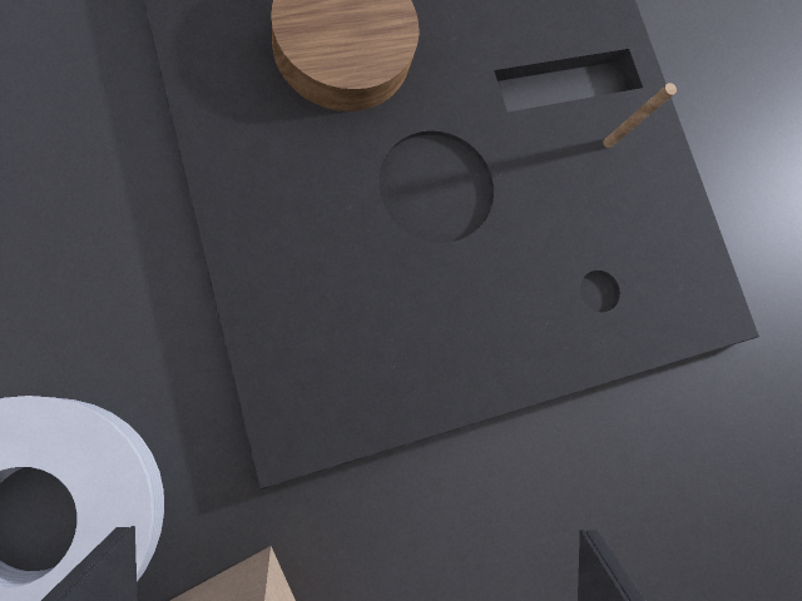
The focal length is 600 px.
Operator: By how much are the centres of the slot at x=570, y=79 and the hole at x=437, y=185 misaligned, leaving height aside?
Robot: 75 millimeters
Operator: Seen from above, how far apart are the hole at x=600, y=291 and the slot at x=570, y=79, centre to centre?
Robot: 87 millimeters
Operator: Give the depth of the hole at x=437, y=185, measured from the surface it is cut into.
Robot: 3 millimeters
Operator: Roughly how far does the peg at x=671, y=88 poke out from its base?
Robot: 40 millimeters
